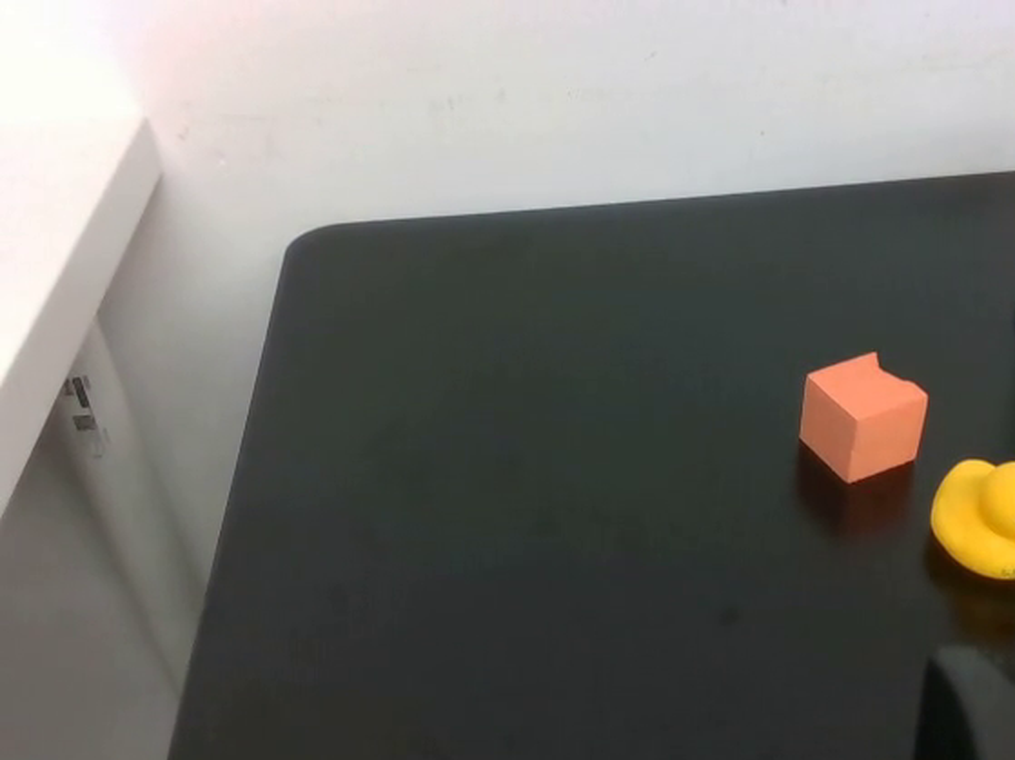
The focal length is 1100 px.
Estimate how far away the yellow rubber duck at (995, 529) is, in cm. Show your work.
True size ~ 4.7 cm
Edges: (994, 577), (998, 465)
Size in the image = sqrt((998 - 994)**2 + (577 - 465)**2) = 112 px
Depth = focal length * true size / size in the image = 1100 * 4.7 / 112 = 46.2 cm
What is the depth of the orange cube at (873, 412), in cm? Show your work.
True size ~ 5.9 cm
Edges: (800, 437), (926, 395)
Size in the image = sqrt((926 - 800)**2 + (437 - 395)**2) = 133 px
Depth = focal length * true size / size in the image = 1100 * 5.9 / 133 = 48.8 cm
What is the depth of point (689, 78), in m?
0.66
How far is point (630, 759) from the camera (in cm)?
39.2
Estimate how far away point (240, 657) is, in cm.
43.1
